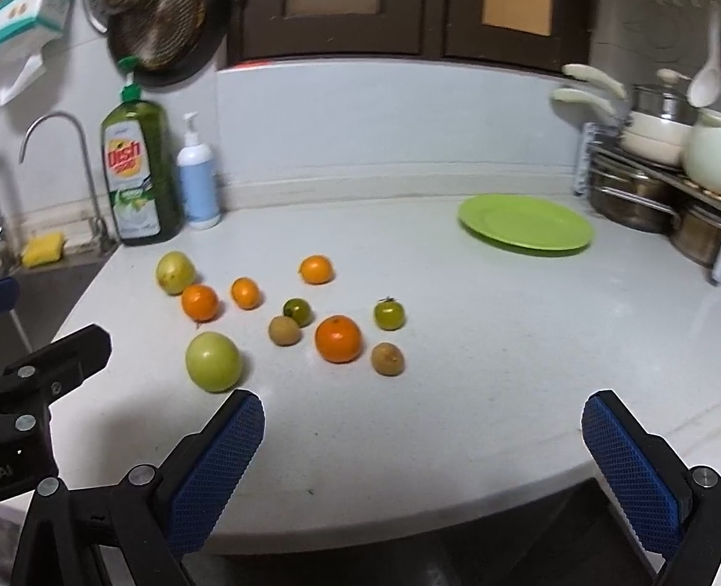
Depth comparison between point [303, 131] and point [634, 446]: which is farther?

Point [303, 131].

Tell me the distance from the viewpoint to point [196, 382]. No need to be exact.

Roughly 12 in.

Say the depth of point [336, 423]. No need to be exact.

Roughly 11 in.

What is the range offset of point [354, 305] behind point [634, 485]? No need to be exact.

Roughly 14 in.

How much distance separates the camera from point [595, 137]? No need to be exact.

Roughly 26 in.

